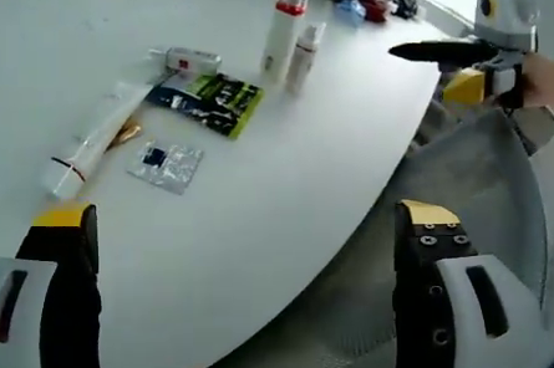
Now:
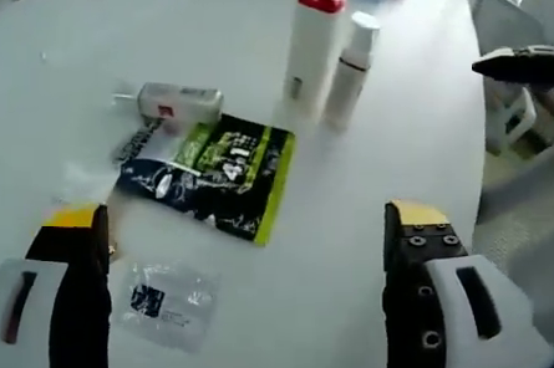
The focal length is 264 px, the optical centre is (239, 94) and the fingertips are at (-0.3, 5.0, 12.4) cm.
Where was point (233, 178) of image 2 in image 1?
[220, 104]
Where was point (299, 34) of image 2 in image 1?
[274, 28]
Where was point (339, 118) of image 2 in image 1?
[294, 84]
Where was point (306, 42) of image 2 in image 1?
[277, 34]
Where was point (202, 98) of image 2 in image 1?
[208, 58]
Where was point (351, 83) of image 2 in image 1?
[303, 60]
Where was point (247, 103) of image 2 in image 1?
[235, 70]
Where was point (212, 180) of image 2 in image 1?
[207, 103]
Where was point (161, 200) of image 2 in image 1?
[174, 109]
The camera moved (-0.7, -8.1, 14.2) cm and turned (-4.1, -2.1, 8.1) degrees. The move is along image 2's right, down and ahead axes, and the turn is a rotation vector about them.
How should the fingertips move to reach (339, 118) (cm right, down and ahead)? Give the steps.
Match in image 1: (294, 84)
Lens distortion: small
Without the rotation = (294, 84) rotated by (4.1, 2.1, -8.1) degrees = (301, 56)
Parallax in y = 56 − 118 = -62 px
Pixels from centre = 56 − 94 = -38 px
Depth = (focal length × move down − pixels from centre × move ahead) ÷ parallax = (264 × (-8.1) − (-38) × 14.2) ÷ (-62) = (-2138.4 − (-539.6)) ÷ (-62) = -1598.8 ÷ (-62) = 25.8 cm
Right of the camera ≈ 10.3 cm
Down from the camera ≈ 2.5 cm
From the fingertips = (right, down, depth) − fingertips = (10.3, 2.5, 25.8) − (-0.3, 5.0, 12.4) = (10.6, -2.5, 13.4) cm
Between the fingers? no
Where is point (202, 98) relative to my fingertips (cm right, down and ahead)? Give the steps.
Match in image 1: (208, 58)
Lens distortion: small
Without the rotation = (208, 58) rotated by (4.1, 2.1, -8.1) degrees = (211, 43)
Parallax in y = 43 − 98 = -55 px
Pixels from centre = 43 − 94 = -51 px
Depth = (focal length × move down − pixels from centre × move ahead) ÷ parallax = (264 × (-8.1) − (-51) × 14.2) ÷ (-55) = (-2138.4 − (-724.2)) ÷ (-55) = -1414.2 ÷ (-55) = 25.7 cm
Right of the camera = (x − centre x) × depth ÷ focal length = (202 − 239) × 25.7 ÷ 264 = -3.6 cm
Down from the camera = (y − centre y) × depth ÷ focal length = (98 − 94) × 25.7 ÷ 264 = 0.4 cm
From the fingertips = (right, down, depth) − fingertips = (-3.6, 0.4, 25.7) − (-0.3, 5.0, 12.4) = (-3.3, -4.6, 13.3) cm
Between the fingers? no
